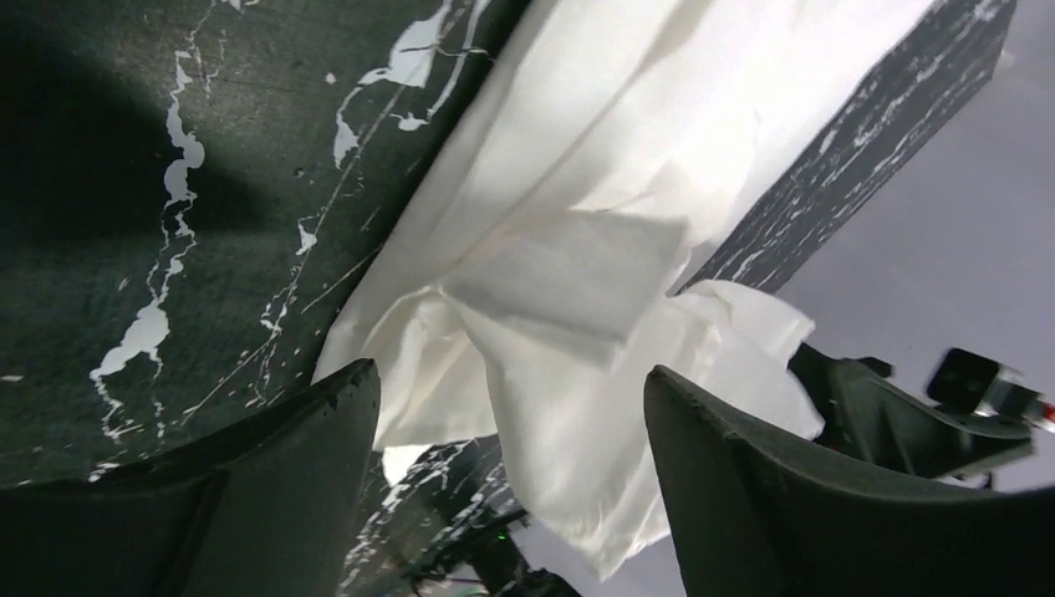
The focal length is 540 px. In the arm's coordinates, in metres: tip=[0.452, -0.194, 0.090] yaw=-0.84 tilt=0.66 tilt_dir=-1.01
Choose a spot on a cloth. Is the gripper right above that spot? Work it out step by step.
Cloth: at (560, 250)
Going straight down, the gripper lands at: (402, 240)
Gap right in the picture: about 0.037 m
Gap up in the picture: about 0.001 m
Picture right, in the arm's axes = (cos(yaw), sin(yaw)) = (cos(-0.84), sin(-0.84)) = (0.667, -0.745)
Picture up, in the arm's axes = (-sin(yaw), cos(yaw)) = (0.745, 0.667)
Move = gap right * picture right + gap up * picture up = 0.037 * (0.667, -0.745) + 0.001 * (0.745, 0.667) = (0.025, -0.027) m
New position = tip + move = (0.452, -0.194) + (0.025, -0.027) = (0.477, -0.221) m
Distance to move = sqrt(0.025^2 + (-0.027)^2) = 0.037 m
Lined up (within 0.02 m)? 0.037 >= 0.02, so no
